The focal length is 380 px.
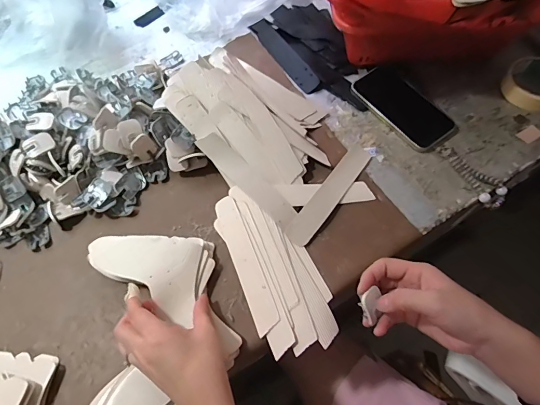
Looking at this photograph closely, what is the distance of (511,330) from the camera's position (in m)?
0.361

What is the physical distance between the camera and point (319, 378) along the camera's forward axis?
59.4 centimetres

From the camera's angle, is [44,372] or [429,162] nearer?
[44,372]

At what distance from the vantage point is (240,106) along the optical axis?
53.6 centimetres

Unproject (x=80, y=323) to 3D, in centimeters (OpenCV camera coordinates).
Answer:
(-23.7, 15.1, 47.4)

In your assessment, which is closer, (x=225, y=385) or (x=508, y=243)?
(x=225, y=385)

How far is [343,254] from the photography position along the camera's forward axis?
494 millimetres

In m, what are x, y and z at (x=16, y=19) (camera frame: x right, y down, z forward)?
(-0.437, -0.314, 0.651)

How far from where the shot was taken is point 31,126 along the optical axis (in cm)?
54.3

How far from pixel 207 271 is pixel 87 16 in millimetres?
481

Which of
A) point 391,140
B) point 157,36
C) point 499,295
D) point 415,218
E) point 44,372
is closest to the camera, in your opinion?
point 44,372

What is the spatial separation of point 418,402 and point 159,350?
0.399 m

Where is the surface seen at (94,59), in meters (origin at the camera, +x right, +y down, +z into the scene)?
(-0.319, -0.259, 0.692)

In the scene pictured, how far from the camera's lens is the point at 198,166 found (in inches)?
21.83

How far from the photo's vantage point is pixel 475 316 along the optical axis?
35.8 cm

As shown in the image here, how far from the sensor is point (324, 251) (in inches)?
19.68

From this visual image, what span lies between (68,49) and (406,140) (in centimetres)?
57.0

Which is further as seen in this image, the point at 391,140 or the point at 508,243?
the point at 508,243

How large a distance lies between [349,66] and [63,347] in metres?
0.583

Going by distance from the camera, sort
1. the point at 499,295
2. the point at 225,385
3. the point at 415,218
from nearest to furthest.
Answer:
1. the point at 225,385
2. the point at 415,218
3. the point at 499,295

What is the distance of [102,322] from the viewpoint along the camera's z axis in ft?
1.543

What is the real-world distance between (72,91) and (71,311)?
12.94 inches

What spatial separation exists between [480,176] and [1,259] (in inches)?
26.10
